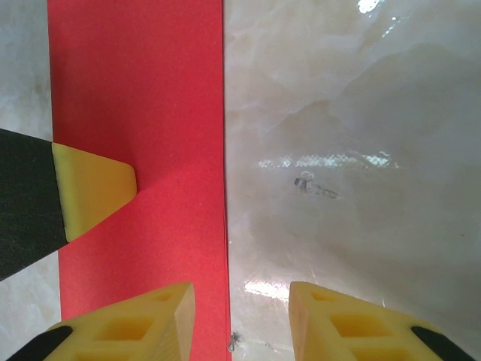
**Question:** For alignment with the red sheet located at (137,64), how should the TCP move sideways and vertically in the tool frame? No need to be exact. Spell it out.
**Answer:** Left five centimetres, up six centimetres

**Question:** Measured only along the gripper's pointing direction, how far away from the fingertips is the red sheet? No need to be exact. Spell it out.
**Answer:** Nine centimetres

